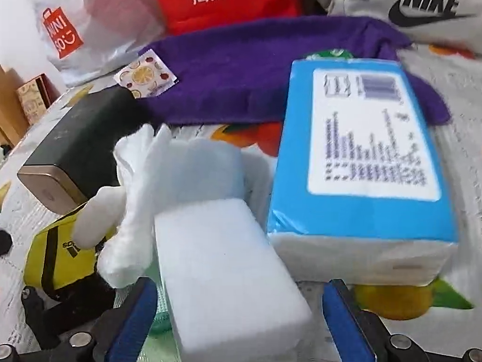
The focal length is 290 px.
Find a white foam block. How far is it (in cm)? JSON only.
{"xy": [237, 309], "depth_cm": 10.1}
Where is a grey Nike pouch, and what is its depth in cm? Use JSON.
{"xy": [438, 14], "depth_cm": 25.9}
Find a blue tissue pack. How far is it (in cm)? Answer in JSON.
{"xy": [362, 209], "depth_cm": 11.5}
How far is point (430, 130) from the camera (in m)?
0.208
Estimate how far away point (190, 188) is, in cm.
15.6
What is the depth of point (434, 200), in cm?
10.9
